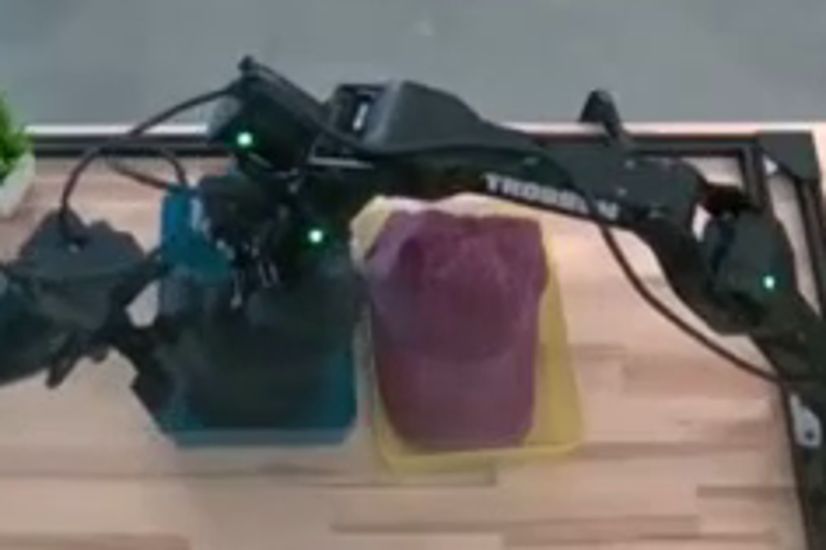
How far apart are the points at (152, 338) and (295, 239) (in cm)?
13.5
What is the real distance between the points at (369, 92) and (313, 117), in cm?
5.2
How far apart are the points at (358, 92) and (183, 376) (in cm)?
24.9
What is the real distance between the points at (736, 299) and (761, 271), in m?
0.028
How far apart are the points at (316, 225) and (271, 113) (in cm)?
10.1
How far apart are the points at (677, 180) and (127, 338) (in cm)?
42.6
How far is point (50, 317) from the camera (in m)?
0.742
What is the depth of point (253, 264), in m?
0.932
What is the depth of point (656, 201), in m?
0.726
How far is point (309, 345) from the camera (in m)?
0.844
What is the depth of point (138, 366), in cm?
86.1
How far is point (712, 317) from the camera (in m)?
0.771
